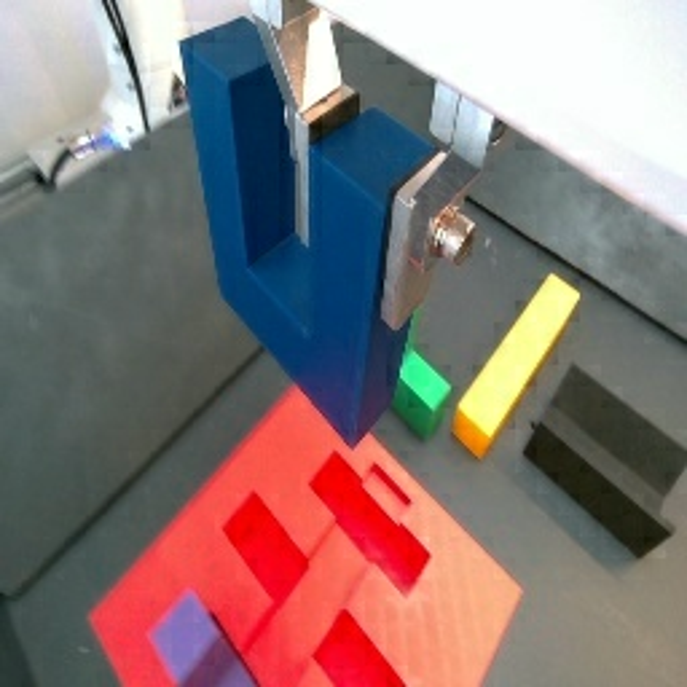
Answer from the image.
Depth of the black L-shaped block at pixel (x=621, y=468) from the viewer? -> 41.4 cm
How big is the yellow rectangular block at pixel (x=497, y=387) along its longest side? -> 20.3 cm
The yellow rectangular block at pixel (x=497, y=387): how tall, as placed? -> 3.7 cm
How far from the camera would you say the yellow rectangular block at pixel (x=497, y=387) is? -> 42.4 cm
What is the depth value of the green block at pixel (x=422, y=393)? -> 41.3 cm
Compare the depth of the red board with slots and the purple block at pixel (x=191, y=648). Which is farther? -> the red board with slots
